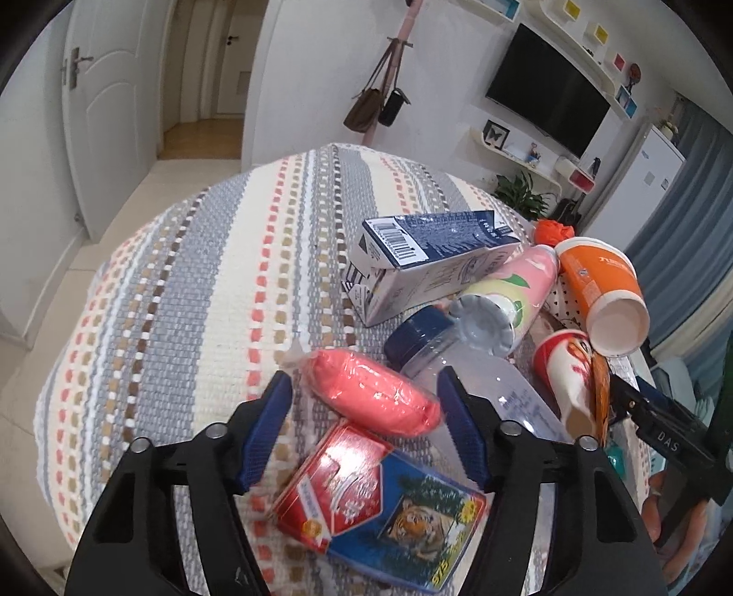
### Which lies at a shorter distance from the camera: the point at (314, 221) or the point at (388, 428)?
the point at (388, 428)

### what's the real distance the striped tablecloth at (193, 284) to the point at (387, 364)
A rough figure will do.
0.12 meters

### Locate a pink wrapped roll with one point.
(374, 390)

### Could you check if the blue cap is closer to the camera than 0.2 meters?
yes

